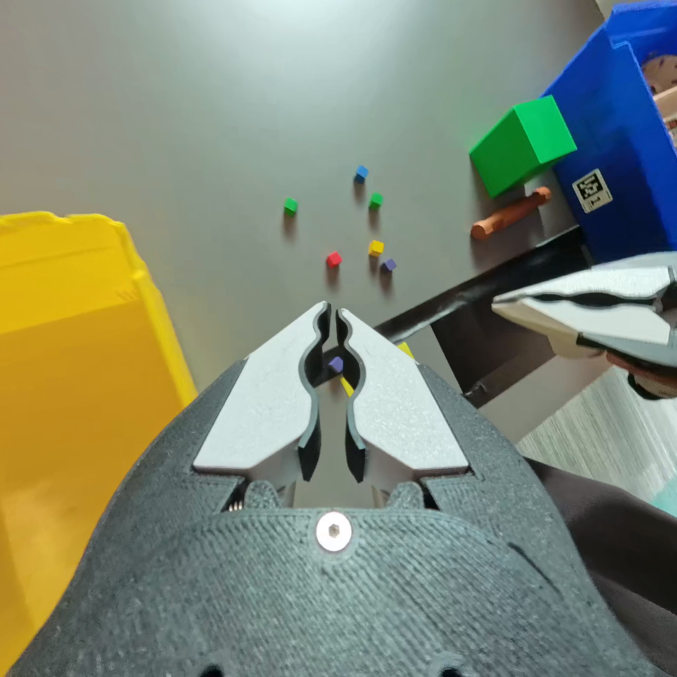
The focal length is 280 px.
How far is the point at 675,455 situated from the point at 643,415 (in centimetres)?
29.2

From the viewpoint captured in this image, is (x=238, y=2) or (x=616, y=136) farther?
(x=616, y=136)

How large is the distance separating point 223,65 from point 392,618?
380 mm

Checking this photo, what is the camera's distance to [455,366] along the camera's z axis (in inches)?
11.63

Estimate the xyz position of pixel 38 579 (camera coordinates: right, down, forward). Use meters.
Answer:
(-0.194, 0.156, 0.184)

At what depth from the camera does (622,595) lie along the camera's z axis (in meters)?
0.22

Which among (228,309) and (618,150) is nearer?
(228,309)

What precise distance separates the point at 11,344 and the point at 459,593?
11.25 inches

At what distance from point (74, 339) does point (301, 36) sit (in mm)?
351

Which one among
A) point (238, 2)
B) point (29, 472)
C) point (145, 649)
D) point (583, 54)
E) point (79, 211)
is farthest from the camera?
point (583, 54)

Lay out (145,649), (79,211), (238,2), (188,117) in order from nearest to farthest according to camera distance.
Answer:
(145,649), (79,211), (188,117), (238,2)

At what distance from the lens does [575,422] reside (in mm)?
1303

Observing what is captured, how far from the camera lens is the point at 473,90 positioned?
34.6 cm

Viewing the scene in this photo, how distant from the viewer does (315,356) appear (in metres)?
0.10

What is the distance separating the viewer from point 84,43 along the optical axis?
0.23 meters

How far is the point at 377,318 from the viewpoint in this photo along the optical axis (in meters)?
0.28

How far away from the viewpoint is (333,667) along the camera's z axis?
0.122ft

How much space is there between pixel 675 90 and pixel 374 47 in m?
0.30

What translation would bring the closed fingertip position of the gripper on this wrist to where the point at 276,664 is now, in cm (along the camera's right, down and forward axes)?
(-0.8, 5.7, -11.5)

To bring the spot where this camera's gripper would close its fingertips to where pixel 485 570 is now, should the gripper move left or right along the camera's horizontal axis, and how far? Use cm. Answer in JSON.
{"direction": "right", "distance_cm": 2.4}

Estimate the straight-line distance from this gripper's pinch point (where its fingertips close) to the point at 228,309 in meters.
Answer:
0.13

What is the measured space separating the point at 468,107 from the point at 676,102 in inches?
7.67

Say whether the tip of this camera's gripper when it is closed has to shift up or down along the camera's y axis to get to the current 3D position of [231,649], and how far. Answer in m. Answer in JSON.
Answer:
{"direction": "down", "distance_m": 0.056}

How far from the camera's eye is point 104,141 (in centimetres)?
22.5

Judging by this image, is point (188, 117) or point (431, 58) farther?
point (431, 58)

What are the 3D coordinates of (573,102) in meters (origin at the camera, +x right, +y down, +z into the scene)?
(0.267, -0.268, 0.323)

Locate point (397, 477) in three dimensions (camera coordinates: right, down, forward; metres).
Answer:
(0.014, 0.033, 0.067)
